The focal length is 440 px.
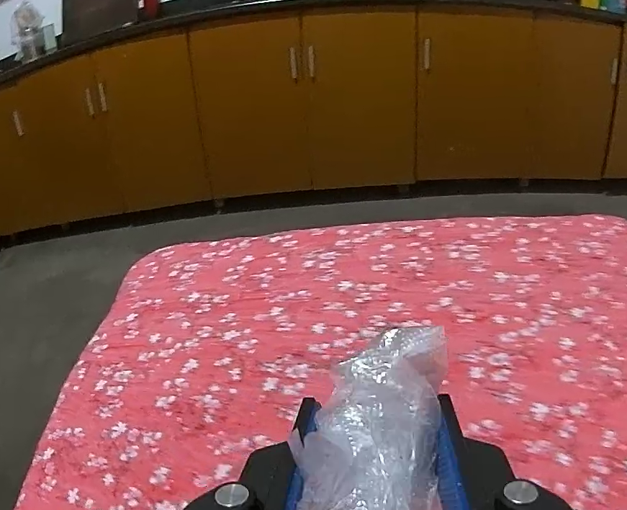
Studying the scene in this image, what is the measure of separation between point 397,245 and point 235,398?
21.0cm

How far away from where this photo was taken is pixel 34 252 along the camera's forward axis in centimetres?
167.5

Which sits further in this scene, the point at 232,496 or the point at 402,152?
the point at 402,152

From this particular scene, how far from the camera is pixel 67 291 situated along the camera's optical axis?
4.543 ft

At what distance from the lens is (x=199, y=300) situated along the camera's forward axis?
14.43 inches

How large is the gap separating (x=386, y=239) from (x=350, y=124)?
1164 millimetres

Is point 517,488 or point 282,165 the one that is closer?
point 517,488

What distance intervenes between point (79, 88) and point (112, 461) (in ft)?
5.153

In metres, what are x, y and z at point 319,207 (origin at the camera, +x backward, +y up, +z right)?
(-1.636, 0.174, 0.022)

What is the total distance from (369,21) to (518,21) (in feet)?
1.669

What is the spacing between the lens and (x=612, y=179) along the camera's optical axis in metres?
1.614

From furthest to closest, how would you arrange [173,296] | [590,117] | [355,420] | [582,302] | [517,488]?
1. [590,117]
2. [173,296]
3. [582,302]
4. [355,420]
5. [517,488]

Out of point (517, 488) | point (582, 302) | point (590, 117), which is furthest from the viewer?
point (590, 117)

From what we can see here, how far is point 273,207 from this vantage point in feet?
5.486

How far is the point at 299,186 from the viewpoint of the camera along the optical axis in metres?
1.620

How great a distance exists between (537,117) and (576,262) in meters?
1.328

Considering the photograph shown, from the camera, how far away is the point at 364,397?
9.7 centimetres

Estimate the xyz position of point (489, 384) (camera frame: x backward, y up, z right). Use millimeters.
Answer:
(-251, -79, 108)

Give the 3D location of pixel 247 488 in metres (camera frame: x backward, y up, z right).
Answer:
(-0.073, -0.042, -0.013)

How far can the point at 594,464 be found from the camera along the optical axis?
0.610 feet

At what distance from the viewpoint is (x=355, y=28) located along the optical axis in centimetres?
131.1

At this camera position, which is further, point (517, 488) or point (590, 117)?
point (590, 117)

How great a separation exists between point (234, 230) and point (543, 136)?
1.187m
